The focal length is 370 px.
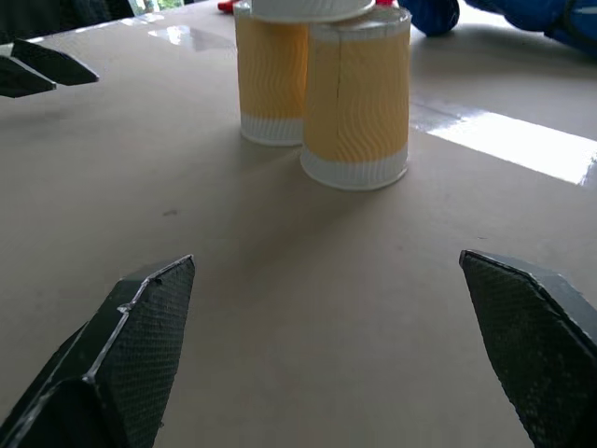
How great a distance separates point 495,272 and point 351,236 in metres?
0.125

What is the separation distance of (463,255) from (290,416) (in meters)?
0.084

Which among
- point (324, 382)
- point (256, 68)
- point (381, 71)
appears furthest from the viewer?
point (256, 68)

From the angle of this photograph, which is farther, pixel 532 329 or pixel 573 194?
pixel 573 194

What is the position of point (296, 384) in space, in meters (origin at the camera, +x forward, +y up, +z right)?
(0.143, -0.061, 0.001)

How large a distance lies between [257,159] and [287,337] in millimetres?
156

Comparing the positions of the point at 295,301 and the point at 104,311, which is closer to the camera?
the point at 104,311

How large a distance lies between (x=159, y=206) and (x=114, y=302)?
0.181 metres

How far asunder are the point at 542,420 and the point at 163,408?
7.3 centimetres

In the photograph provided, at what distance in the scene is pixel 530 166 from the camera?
0.252 metres

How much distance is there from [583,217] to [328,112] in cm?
15.8

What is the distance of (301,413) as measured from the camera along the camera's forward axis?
0.439 ft

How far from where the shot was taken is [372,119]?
21.6 centimetres

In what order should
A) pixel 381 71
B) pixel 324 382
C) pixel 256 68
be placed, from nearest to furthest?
pixel 324 382, pixel 381 71, pixel 256 68

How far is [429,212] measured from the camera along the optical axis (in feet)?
0.725

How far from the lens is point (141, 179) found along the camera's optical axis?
265mm

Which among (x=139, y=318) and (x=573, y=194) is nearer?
(x=139, y=318)

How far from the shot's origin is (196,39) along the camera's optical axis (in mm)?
538

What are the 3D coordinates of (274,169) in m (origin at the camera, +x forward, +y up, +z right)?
(0.267, 0.040, -0.013)

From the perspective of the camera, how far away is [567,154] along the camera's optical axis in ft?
0.857

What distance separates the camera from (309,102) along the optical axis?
0.231 m

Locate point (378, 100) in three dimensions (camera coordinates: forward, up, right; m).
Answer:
(0.210, 0.071, 0.048)

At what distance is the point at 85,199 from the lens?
249 millimetres
